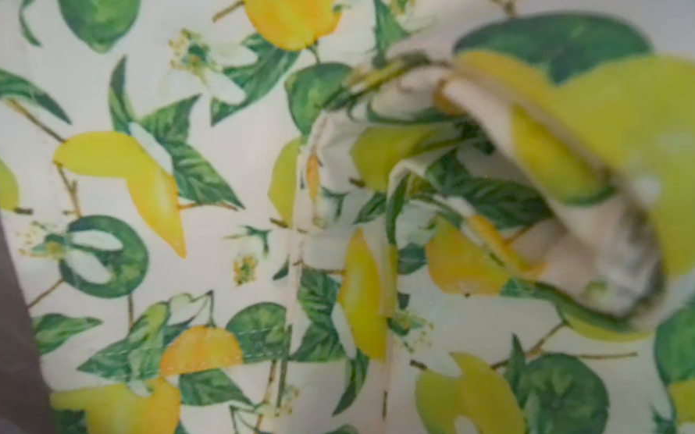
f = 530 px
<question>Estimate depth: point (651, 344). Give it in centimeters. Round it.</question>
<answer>10 centimeters</answer>
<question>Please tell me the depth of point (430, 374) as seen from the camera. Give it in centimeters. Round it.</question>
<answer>11 centimeters</answer>
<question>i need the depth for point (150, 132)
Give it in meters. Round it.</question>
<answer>0.12 meters</answer>
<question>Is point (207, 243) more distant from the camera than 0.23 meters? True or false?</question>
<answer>false</answer>
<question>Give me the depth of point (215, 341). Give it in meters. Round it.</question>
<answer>0.12 meters</answer>
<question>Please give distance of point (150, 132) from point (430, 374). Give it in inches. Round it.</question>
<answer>3 inches</answer>
